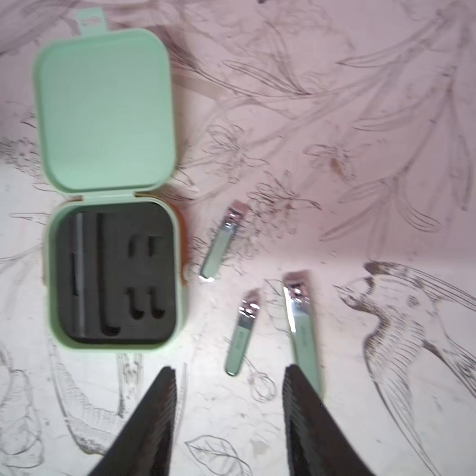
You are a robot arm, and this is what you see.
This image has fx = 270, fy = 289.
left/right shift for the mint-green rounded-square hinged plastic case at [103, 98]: 102mm left
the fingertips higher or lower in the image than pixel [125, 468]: higher
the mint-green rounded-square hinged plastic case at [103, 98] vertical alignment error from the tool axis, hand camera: 75mm up
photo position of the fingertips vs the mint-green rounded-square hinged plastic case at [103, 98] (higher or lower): lower
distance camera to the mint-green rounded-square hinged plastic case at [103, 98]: 218mm
